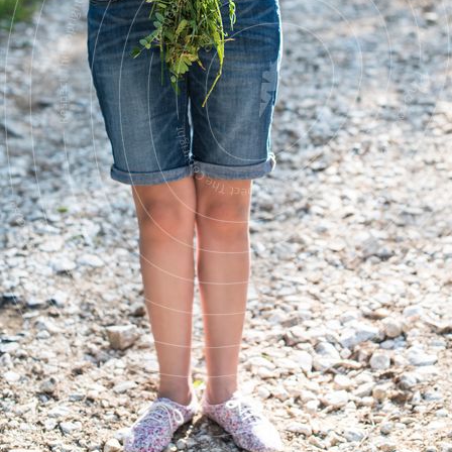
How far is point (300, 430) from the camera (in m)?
2.697
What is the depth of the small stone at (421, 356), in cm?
299.5
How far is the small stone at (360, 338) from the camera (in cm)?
313.7
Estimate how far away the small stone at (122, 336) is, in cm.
313.0
